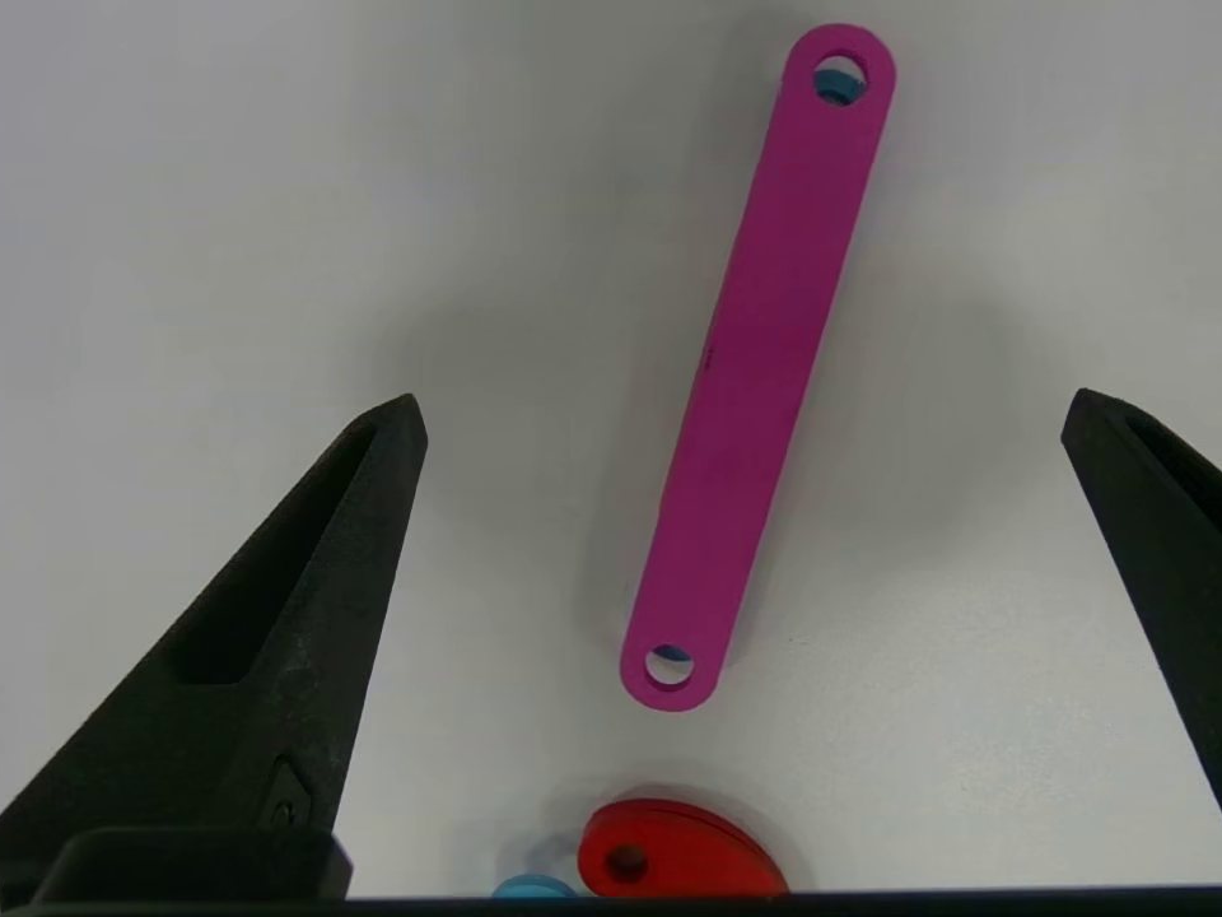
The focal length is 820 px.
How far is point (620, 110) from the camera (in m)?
0.160
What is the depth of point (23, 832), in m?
0.062
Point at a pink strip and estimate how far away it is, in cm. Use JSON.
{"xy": [819, 150], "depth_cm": 14.5}
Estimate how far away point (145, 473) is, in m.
0.171
